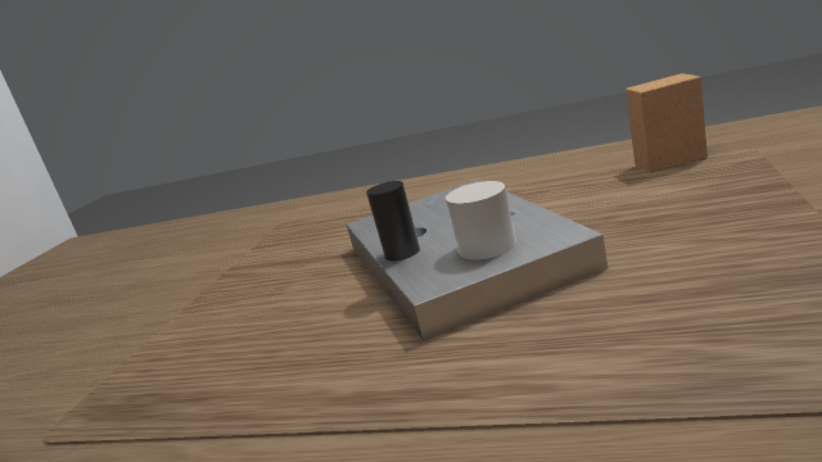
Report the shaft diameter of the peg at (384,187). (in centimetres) ~2.4 cm
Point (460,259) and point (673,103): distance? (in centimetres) ~23.0 cm
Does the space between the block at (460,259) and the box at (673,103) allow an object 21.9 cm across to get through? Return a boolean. false
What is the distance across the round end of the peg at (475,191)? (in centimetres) ~3.5 cm
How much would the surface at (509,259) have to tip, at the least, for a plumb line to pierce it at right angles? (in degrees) ~1 deg
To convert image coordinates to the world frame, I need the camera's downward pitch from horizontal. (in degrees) ~20 deg
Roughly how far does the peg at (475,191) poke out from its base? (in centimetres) ~3.6 cm
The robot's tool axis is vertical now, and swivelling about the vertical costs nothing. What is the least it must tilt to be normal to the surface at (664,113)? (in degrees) ~90 deg
